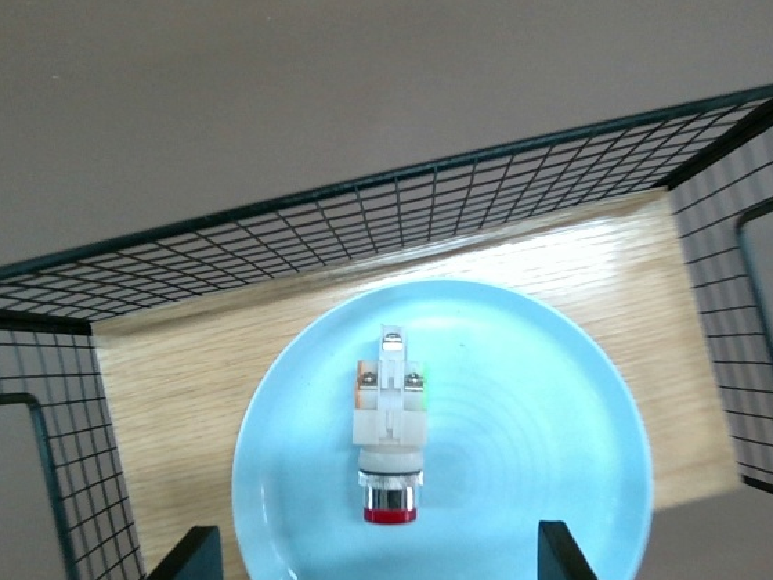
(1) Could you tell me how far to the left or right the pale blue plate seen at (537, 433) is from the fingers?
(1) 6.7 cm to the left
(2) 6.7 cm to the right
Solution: 2
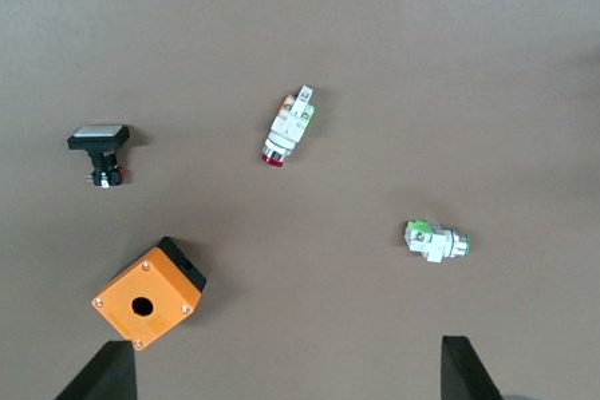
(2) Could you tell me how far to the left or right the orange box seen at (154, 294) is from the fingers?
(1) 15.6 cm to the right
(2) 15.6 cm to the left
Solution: 2
